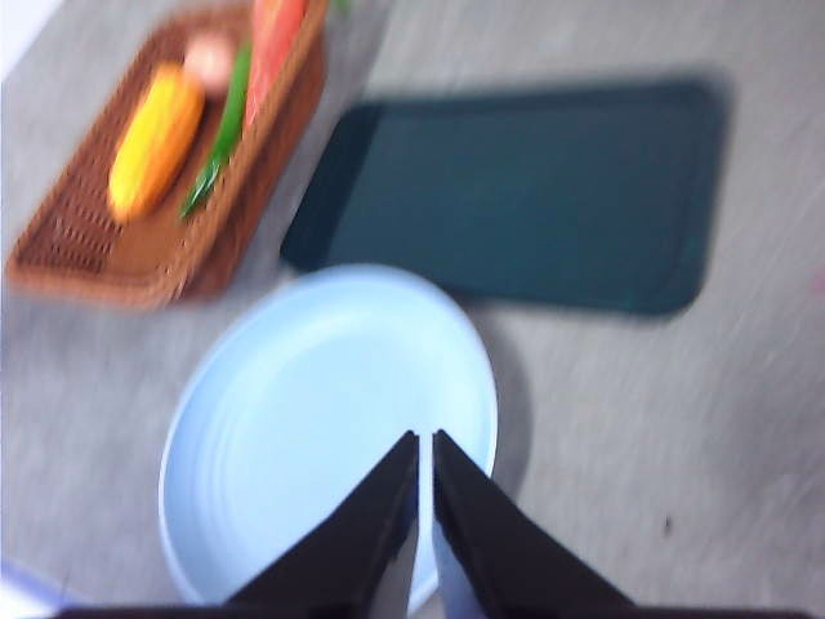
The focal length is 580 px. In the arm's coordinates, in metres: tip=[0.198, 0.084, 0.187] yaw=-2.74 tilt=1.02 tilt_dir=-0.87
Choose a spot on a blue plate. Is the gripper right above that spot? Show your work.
Blue plate: pixel (321, 414)
Where the gripper would land: (587, 573)
Gap right in the image ≈ -0.136 m
Gap up in the image ≈ 0.089 m
Image right, in the arm's axes = (cos(yaw), sin(yaw)) = (cos(-2.74), sin(-2.74)) = (-0.920, -0.391)
Image up, in the arm's axes = (-sin(yaw), cos(yaw)) = (0.391, -0.920)
Move = gap right * image right + gap up * image up = -0.136 * (-0.920, -0.391) + 0.089 * (0.391, -0.920) = (0.160, -0.029) m
Target = tip + move = (0.198, 0.084) + (0.160, -0.029) = (0.358, 0.055) m
Distance to move = sqrt(0.160^2 + (-0.029)^2) = 0.163 m
Lined up (within 0.02 m)? 0.163 >= 0.02, so no
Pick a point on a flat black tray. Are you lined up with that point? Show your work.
Flat black tray: pixel (527, 194)
Where the gripper would land: (587, 573)
Gap right in the image ≈ -0.001 m
Gap up in the image ≈ 0.205 m
Image right, in the arm's axes = (cos(yaw), sin(yaw)) = (cos(-2.74), sin(-2.74)) = (-0.920, -0.391)
Image up, in the arm's axes = (-sin(yaw), cos(yaw)) = (0.391, -0.920)
Move = gap right * image right + gap up * image up = -0.001 * (-0.920, -0.391) + 0.205 * (0.391, -0.920) = (0.081, -0.188) m
Target = tip + move = (0.198, 0.084) + (0.081, -0.188) = (0.279, -0.104) m
Distance to move = sqrt(0.081^2 + (-0.188)^2) = 0.205 m
Lined up (within 0.02 m)? 0.205 >= 0.02, so no
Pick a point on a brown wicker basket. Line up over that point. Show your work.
Brown wicker basket: pixel (77, 245)
Where the gripper would land: (587, 573)
Gap right in the image ≈ -0.354 m
Gap up in the image ≈ 0.253 m
Image right, in the arm's axes = (cos(yaw), sin(yaw)) = (cos(-2.74), sin(-2.74)) = (-0.920, -0.391)
Image up, in the arm's axes = (-sin(yaw), cos(yaw)) = (0.391, -0.920)
Move = gap right * image right + gap up * image up = -0.354 * (-0.920, -0.391) + 0.253 * (0.391, -0.920) = (0.425, -0.094) m
Target = tip + move = (0.198, 0.084) + (0.425, -0.094) = (0.623, -0.010) m
Distance to move = sqrt(0.425^2 + (-0.094)^2) = 0.435 m
Lined up already (within 0.02 m)? 0.435 >= 0.02, so no
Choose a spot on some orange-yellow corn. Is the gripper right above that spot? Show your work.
Orange-yellow corn: pixel (156, 139)
Where the gripper would land: (587, 573)
Gap right in the image ≈ -0.282 m
Gap up in the image ≈ 0.327 m
Image right, in the arm's axes = (cos(yaw), sin(yaw)) = (cos(-2.74), sin(-2.74)) = (-0.920, -0.391)
Image up, in the arm's axes = (-sin(yaw), cos(yaw)) = (0.391, -0.920)
Move = gap right * image right + gap up * image up = -0.282 * (-0.920, -0.391) + 0.327 * (0.391, -0.920) = (0.387, -0.191) m
Target = tip + move = (0.198, 0.084) + (0.387, -0.191) = (0.585, -0.107) m
Distance to move = sqrt(0.387^2 + (-0.191)^2) = 0.432 m
Lined up (within 0.02 m)? 0.432 >= 0.02, so no
